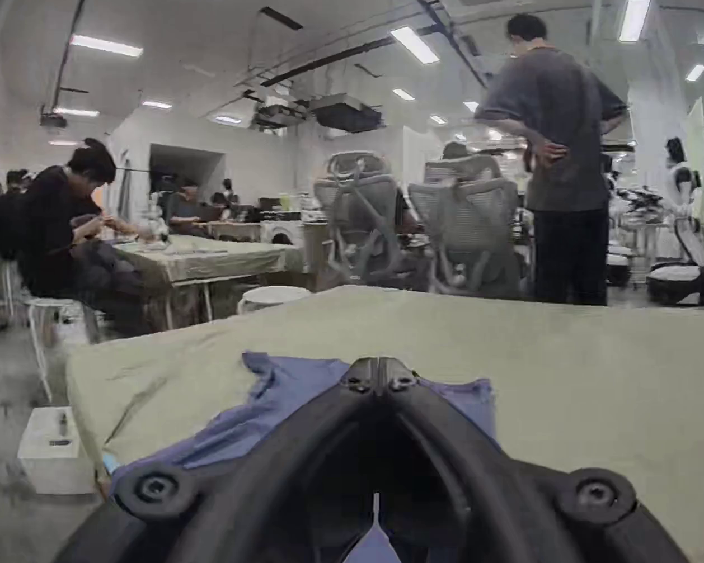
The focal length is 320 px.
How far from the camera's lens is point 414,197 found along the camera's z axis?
138.5 cm

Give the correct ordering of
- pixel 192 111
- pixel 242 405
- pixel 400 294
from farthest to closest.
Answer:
pixel 192 111
pixel 400 294
pixel 242 405

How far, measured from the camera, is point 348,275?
1.776 m

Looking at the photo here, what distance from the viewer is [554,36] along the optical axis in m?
4.021

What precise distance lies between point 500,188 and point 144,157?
649.6 cm

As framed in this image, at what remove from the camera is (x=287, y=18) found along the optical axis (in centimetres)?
480.1

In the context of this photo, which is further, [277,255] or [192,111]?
[192,111]

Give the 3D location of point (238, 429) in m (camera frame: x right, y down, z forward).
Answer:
(-0.161, 0.214, 0.412)

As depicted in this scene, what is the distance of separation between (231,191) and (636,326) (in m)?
6.464

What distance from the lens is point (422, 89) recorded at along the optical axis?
5975 mm

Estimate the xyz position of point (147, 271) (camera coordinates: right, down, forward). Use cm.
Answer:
(-115.5, -1.0, 158.2)

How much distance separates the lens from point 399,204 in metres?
1.600

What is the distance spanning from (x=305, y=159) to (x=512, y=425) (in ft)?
26.665

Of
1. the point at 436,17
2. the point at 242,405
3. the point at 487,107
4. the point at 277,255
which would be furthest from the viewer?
the point at 436,17

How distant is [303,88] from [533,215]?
799.9cm

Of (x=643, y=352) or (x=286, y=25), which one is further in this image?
(x=286, y=25)

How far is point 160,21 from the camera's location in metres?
4.045

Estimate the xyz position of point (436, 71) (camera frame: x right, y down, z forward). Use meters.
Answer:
(1.792, -4.464, 5.636)

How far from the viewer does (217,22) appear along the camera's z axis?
455.2 centimetres

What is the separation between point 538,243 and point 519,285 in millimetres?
316

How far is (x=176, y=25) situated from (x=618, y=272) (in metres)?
8.424

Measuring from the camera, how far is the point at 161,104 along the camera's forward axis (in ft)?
17.312

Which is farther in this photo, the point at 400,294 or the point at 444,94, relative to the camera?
the point at 444,94
